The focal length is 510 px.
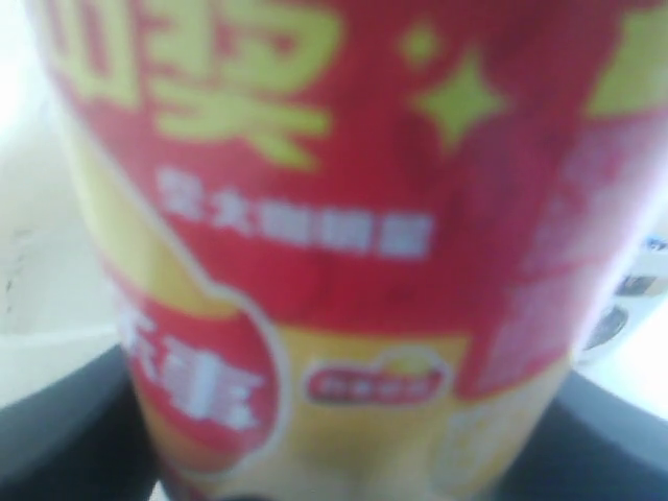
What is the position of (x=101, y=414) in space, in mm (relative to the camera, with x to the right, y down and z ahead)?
(-33, 27, 74)

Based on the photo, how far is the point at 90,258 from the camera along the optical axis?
17.98 inches

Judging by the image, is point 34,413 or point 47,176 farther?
point 47,176

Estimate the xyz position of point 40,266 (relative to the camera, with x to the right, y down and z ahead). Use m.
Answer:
(-0.246, 0.033, 0.437)

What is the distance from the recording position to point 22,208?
16.50 inches

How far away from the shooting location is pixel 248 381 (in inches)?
2.70

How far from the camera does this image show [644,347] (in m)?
0.490

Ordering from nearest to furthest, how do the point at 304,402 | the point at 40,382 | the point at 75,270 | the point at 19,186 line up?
the point at 304,402 < the point at 40,382 < the point at 19,186 < the point at 75,270

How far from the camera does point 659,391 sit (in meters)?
0.447

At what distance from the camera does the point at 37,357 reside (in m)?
0.205

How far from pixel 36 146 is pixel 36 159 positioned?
0.036 feet

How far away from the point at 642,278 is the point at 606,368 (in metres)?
0.117

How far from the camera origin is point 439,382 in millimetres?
69

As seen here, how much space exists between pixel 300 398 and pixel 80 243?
458 mm

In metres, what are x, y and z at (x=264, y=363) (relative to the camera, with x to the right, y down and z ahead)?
(-0.009, 0.018, 0.067)

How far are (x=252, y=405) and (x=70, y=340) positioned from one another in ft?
0.546

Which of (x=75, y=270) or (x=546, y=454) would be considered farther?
(x=75, y=270)

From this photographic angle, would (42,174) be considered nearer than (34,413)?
No

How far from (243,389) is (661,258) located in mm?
387

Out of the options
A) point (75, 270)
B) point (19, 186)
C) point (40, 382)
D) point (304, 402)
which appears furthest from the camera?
point (75, 270)

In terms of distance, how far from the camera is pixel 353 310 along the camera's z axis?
0.204 ft

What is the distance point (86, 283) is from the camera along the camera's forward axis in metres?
0.434
